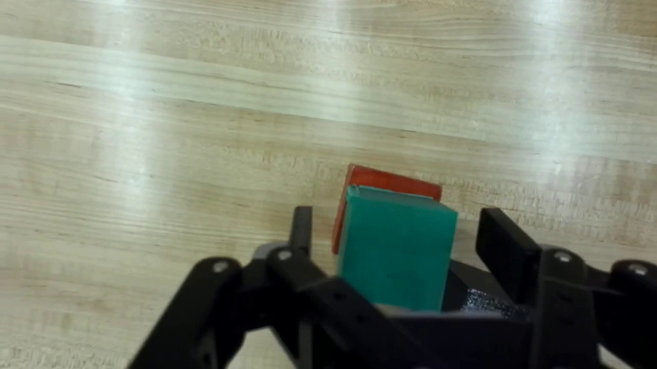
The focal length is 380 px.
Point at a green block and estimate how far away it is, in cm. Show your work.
Position in the image: (398, 248)
Edges: (340, 239), (450, 258)
Span in pixels = sqrt((450 - 340)**2 + (258 - 239)**2) = 112 px
True span ~ 4.8 cm
Depth = focal length * true span / span in pixels = 380 * 4.8 / 112 = 16.3 cm
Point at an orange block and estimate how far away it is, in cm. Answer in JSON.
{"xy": [392, 180], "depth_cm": 20.1}
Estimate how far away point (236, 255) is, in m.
0.259
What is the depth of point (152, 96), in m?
0.253
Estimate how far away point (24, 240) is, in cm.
26.4
